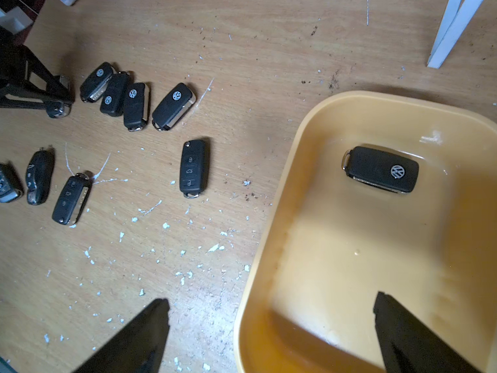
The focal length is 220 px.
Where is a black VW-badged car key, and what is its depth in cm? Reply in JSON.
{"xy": [73, 197], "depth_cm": 30.8}
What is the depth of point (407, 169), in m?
0.211
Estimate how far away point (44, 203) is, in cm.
34.1
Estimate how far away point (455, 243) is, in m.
0.197
